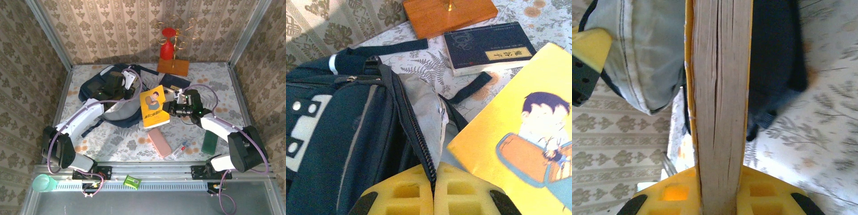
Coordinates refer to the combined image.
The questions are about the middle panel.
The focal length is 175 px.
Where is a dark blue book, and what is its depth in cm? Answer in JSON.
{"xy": [487, 44], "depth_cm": 38.6}
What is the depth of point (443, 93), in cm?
35.3
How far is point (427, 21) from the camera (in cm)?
41.8
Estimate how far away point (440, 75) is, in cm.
37.2
